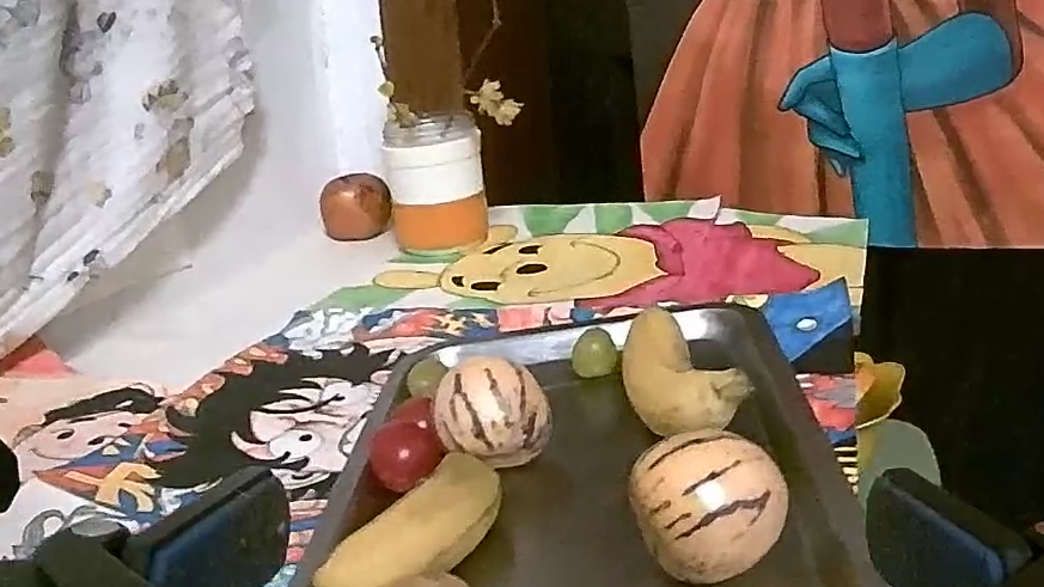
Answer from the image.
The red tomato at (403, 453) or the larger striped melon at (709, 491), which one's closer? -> the larger striped melon
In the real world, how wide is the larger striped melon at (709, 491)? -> 4.9 cm
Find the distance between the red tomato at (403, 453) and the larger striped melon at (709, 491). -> 15.3 cm
